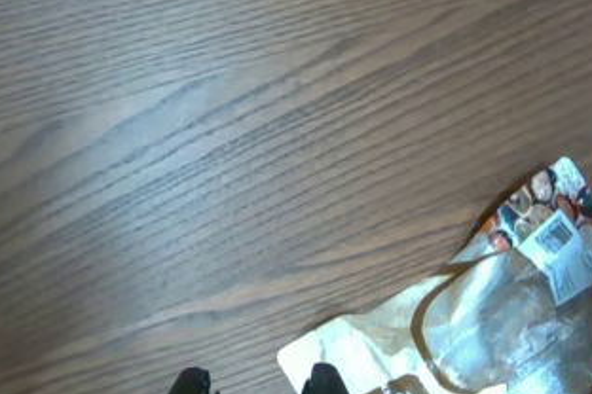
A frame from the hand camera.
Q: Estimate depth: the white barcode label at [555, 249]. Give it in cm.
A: 37.9 cm from the camera.
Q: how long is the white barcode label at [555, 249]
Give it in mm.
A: 48 mm.
